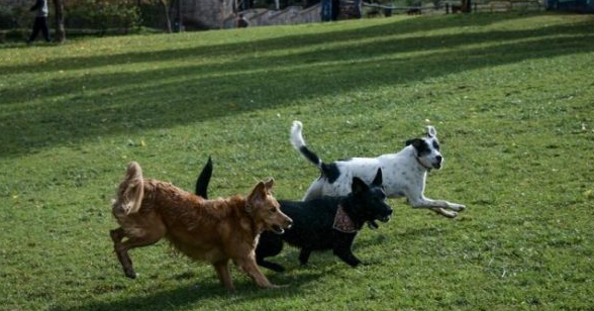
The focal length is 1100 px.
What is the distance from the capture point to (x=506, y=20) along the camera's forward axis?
118ft

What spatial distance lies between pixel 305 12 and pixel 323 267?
171ft

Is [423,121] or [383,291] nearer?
[383,291]

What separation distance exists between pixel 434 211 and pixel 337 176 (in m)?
1.23

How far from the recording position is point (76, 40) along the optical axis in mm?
44629

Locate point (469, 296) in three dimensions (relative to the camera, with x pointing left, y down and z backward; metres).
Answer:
(-1.34, 1.10, -8.57)

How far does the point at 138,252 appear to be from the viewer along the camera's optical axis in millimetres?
10922

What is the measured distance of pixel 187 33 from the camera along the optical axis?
43.3 m

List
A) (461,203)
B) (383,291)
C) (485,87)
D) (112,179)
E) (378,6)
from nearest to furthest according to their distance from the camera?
(383,291)
(461,203)
(112,179)
(485,87)
(378,6)

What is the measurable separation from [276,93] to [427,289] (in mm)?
13430

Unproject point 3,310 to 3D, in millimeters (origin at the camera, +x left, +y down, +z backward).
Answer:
(2483, 1312, -9235)

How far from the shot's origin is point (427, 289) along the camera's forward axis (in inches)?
350

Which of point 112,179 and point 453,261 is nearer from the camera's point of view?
point 453,261

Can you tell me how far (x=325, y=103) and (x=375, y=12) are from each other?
4174cm

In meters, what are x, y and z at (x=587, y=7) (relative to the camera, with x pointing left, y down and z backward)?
(-10.45, -5.32, -39.81)

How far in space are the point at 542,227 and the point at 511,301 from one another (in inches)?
93.6

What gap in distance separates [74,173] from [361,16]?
128 feet

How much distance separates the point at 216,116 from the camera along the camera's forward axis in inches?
779

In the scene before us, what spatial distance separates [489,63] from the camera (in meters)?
23.9

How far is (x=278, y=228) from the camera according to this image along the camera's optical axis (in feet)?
30.5

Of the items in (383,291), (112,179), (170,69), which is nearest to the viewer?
(383,291)

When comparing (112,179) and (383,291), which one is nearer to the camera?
(383,291)

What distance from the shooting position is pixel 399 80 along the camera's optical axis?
22.4m
